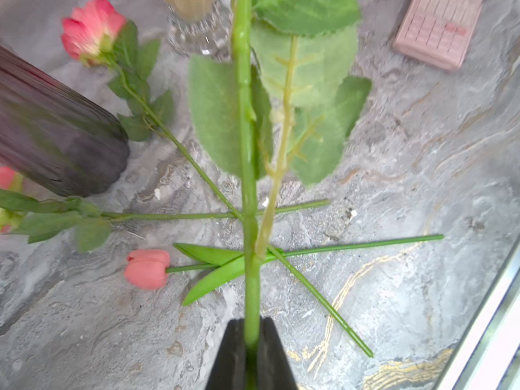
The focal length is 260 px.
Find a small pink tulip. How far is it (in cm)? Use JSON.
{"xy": [147, 269], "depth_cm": 25.7}
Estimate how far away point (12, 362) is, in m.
0.27
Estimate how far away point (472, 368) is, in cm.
24.6
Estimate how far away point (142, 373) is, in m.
0.26
